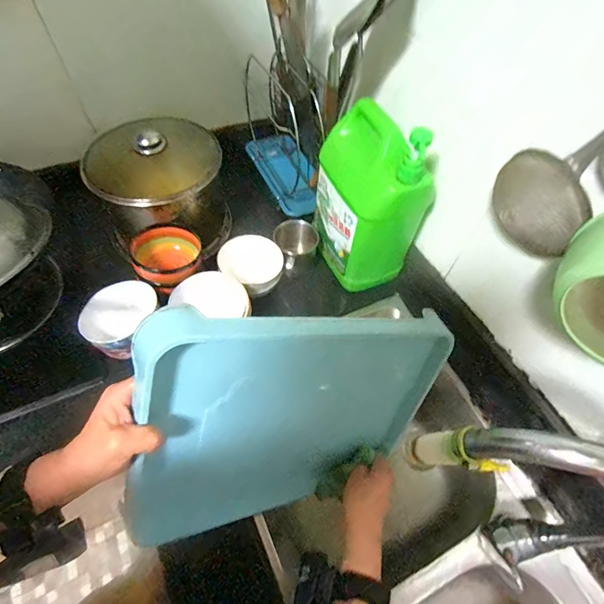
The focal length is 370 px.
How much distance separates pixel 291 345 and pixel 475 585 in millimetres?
572

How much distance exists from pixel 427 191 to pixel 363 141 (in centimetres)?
12.5

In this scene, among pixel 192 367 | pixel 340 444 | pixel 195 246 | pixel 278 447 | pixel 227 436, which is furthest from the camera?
pixel 195 246

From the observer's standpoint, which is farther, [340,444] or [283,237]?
[283,237]

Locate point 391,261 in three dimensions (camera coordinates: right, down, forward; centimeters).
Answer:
(16.1, -7.4, 65.9)

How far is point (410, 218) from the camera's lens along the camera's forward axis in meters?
0.57

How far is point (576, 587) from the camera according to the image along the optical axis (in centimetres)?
51.3

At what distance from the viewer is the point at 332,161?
598mm

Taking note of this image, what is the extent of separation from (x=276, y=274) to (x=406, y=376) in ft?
0.89

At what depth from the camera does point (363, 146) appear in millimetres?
554

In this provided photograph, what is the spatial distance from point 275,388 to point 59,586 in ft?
3.63

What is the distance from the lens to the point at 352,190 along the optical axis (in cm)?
57.0

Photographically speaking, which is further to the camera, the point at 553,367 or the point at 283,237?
the point at 283,237

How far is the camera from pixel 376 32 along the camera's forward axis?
574 millimetres

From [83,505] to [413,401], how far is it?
3.237ft

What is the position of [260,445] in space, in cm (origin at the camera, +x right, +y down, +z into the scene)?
(-5.2, 18.0, 45.7)

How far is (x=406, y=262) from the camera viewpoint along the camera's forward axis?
2.331ft

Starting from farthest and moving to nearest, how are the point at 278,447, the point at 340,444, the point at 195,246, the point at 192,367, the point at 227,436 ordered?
the point at 195,246 → the point at 340,444 → the point at 278,447 → the point at 227,436 → the point at 192,367

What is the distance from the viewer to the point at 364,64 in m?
0.61

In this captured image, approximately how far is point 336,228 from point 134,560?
3.668 ft

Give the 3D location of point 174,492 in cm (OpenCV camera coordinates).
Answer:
(-14.3, 21.5, 41.2)

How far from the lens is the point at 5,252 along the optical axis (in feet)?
1.58

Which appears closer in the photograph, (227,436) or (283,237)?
(227,436)
